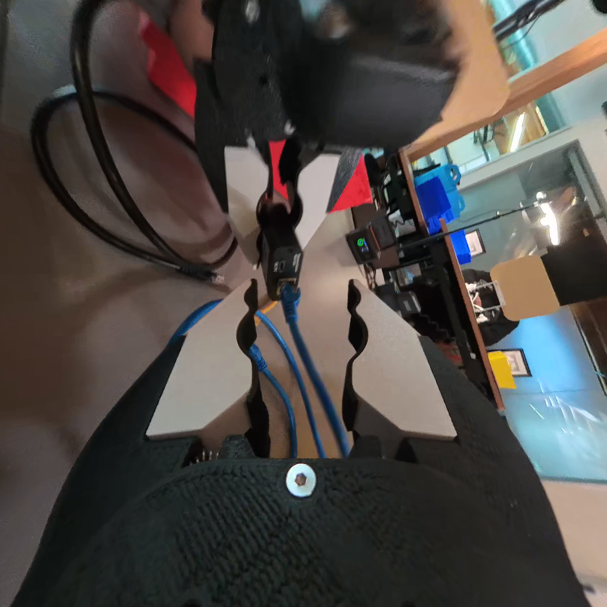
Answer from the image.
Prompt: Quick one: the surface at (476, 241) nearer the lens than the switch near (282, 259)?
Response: No

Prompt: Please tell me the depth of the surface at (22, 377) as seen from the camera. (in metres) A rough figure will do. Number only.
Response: 0.12

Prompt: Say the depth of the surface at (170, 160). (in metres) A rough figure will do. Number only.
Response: 0.22

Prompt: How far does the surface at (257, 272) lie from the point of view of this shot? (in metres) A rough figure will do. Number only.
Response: 0.28

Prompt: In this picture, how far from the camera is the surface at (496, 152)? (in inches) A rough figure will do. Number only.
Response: 141

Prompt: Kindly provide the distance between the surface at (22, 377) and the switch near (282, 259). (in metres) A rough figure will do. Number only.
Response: 0.14

